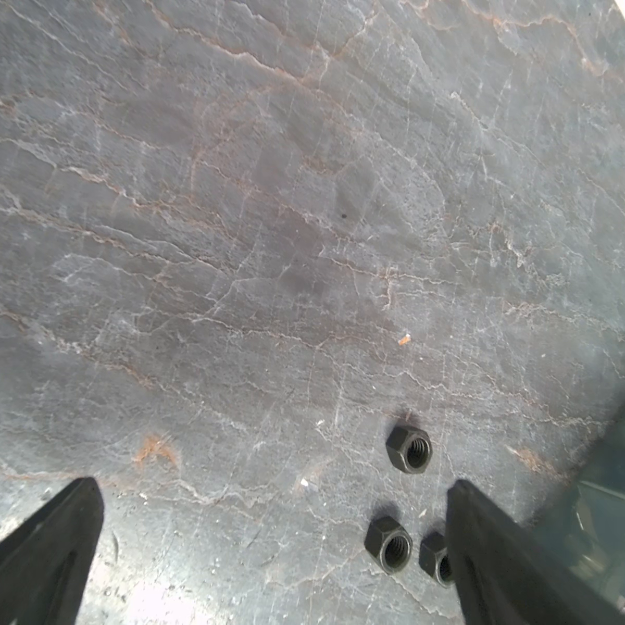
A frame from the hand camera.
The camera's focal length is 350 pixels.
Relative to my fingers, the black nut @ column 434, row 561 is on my right.
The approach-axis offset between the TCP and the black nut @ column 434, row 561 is 4.7 centimeters.
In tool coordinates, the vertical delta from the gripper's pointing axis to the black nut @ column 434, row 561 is 11.3 centimeters down.
